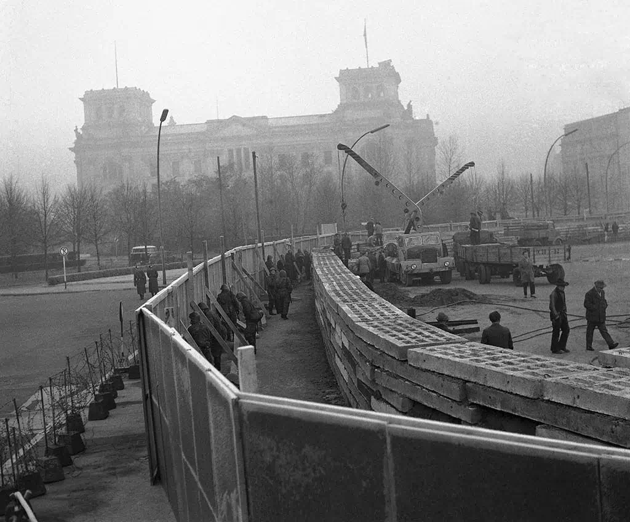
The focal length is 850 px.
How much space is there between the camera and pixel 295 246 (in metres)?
45.3

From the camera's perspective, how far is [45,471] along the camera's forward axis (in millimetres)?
10430

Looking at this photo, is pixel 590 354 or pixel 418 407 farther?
pixel 590 354

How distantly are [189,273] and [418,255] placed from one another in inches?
751

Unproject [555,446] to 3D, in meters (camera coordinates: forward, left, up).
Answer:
(2.48, -0.70, -0.54)

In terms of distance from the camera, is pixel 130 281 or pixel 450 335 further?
pixel 130 281

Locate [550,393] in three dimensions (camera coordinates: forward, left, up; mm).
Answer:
(6094, -1698, -950)

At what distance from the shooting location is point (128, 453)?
1153 cm

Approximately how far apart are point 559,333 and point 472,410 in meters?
10.9

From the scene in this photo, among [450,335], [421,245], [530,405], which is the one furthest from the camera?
[421,245]

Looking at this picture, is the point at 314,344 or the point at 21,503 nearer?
the point at 21,503

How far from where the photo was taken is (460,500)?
2.72 m

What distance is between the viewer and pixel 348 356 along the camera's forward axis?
12.7 metres

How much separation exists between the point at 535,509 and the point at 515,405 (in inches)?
161

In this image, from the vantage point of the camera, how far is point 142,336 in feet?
30.5

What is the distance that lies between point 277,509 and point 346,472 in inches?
21.2

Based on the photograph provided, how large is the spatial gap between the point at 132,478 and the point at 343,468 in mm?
7546

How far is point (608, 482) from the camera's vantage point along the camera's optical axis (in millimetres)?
2402

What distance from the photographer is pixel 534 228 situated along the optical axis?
4941cm

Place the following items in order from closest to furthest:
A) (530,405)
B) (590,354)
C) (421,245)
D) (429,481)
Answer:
(429,481) → (530,405) → (590,354) → (421,245)

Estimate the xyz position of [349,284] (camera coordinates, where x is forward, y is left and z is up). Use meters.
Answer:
(20.00, -0.82, -0.56)

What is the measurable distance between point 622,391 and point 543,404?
687 millimetres

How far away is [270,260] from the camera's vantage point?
33500 mm
